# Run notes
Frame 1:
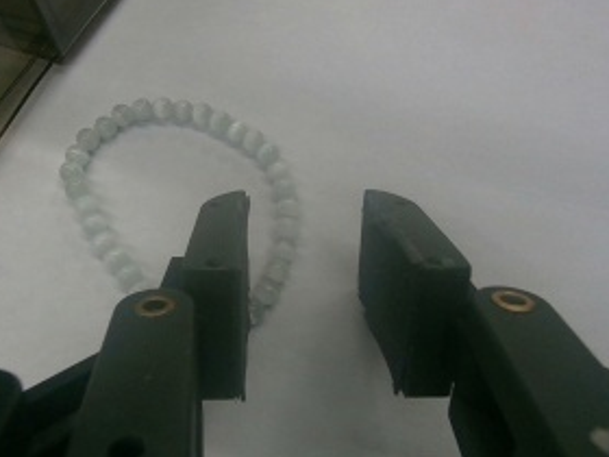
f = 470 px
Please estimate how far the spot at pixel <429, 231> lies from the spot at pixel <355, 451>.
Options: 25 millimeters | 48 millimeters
48 millimeters
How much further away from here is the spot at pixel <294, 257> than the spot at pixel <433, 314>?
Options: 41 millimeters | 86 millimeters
41 millimeters
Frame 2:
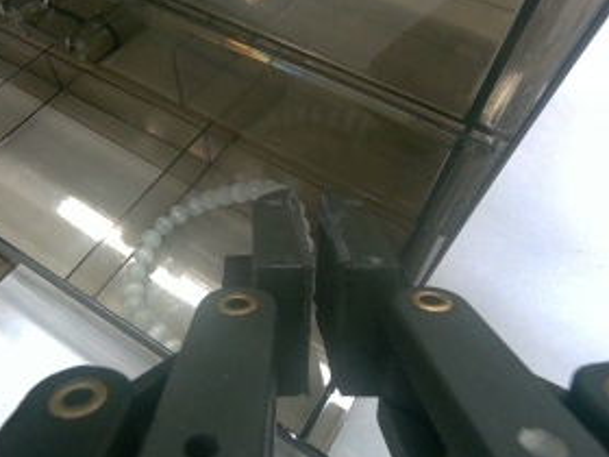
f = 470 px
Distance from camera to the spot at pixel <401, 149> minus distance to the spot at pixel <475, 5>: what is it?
29 millimeters
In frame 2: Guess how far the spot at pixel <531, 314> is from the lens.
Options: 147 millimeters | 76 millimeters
147 millimeters
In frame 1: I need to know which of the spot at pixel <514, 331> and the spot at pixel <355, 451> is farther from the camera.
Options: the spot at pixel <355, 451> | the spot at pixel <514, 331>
the spot at pixel <355, 451>
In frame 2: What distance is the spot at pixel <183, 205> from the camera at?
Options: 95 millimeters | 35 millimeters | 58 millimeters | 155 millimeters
155 millimeters
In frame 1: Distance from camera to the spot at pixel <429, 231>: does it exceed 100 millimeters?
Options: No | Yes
No
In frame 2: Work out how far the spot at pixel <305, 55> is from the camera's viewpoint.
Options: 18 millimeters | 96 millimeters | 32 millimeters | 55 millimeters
96 millimeters
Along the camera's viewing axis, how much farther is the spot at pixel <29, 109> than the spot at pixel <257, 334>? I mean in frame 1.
25 millimeters
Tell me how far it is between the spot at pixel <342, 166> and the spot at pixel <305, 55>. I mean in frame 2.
25 millimeters
